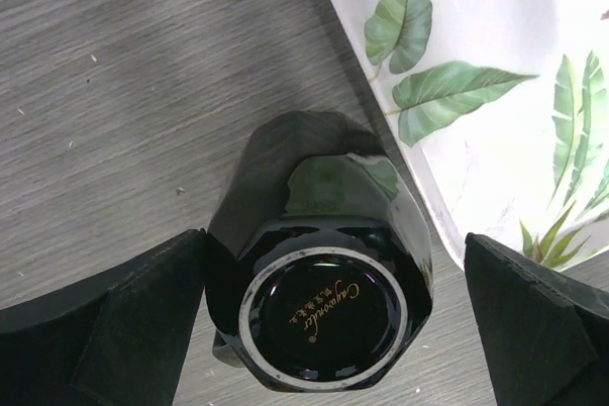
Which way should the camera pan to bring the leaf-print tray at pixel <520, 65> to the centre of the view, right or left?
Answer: right
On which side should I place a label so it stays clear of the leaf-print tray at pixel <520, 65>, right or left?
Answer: left
